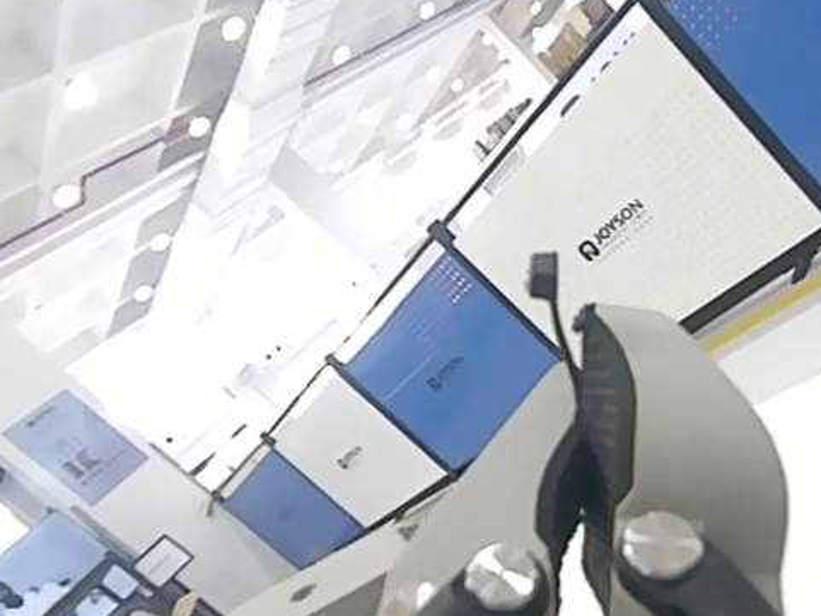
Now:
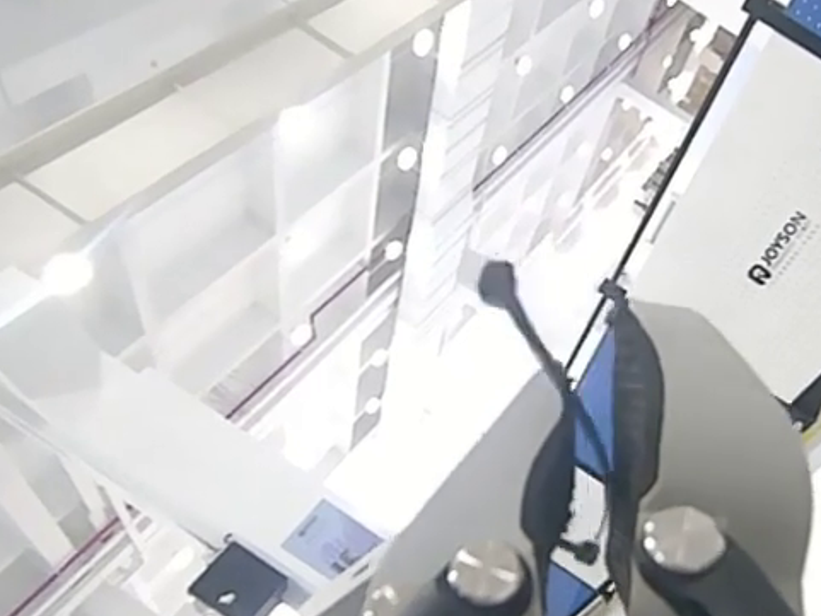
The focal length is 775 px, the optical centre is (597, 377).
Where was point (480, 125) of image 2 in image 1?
[325, 16]
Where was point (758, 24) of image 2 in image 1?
[637, 7]
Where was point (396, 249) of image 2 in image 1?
[203, 127]
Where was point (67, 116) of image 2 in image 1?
out of view
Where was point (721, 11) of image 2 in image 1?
out of view
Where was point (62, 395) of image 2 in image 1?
out of view
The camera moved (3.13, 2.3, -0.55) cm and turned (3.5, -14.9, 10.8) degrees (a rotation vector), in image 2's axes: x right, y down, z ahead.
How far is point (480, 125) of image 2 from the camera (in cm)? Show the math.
Match in image 1: (325, 16)
Lens distortion: small
Without the rotation = (325, 16) rotated by (-3.5, 14.9, -10.8) degrees = (487, 126)
Disparity in x = 487 - 480 = 7 px, too small to triangulate
Depth by eye ≈ 867.5 cm
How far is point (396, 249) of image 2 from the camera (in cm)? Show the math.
Match in image 1: (203, 127)
Lens distortion: too large to triangulate
Depth by eye ≈ 898.9 cm
